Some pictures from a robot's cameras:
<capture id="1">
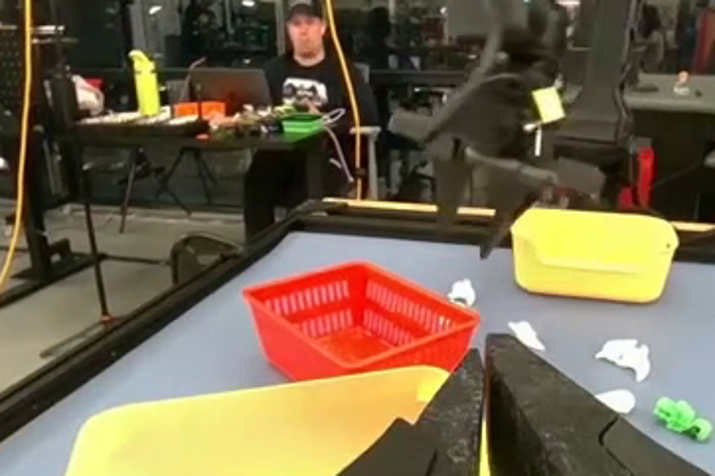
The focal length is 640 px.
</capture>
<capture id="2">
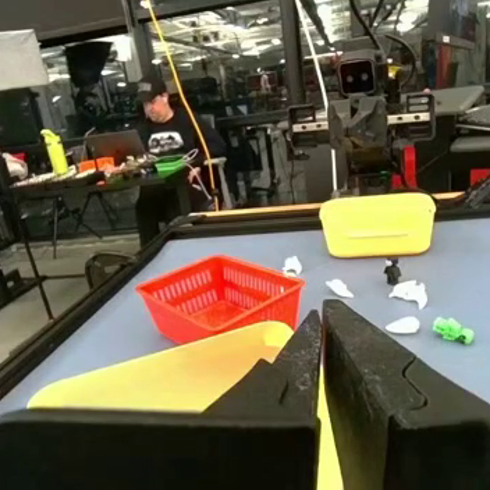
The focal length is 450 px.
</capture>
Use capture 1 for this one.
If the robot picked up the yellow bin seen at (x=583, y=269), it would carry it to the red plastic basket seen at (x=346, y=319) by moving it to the left in the frame.
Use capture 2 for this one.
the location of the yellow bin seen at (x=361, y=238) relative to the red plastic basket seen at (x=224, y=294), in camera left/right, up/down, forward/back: 177mm right, 68mm up and 64mm forward
